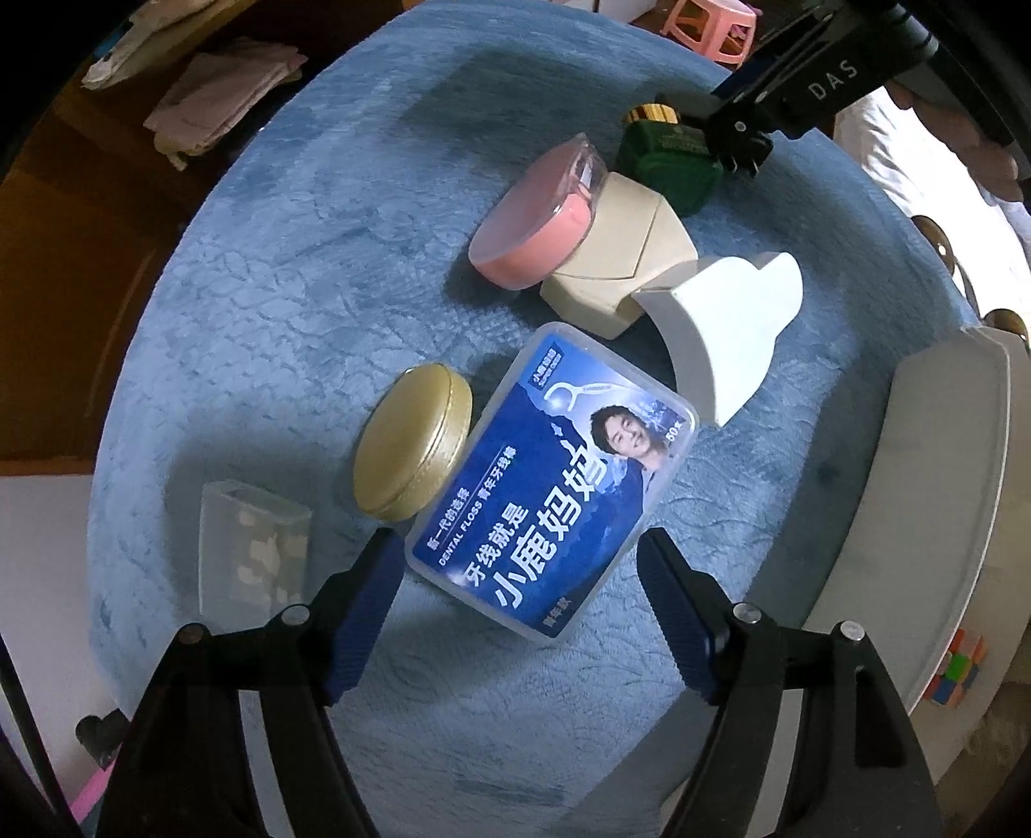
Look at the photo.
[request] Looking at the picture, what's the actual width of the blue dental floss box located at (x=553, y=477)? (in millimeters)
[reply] 56
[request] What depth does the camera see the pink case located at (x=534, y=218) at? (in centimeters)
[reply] 10.7
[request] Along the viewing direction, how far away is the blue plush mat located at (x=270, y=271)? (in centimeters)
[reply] 13.9
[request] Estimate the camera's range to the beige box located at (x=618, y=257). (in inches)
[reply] 4.6
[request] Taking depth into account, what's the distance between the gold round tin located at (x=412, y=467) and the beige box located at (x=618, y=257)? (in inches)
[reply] 3.6
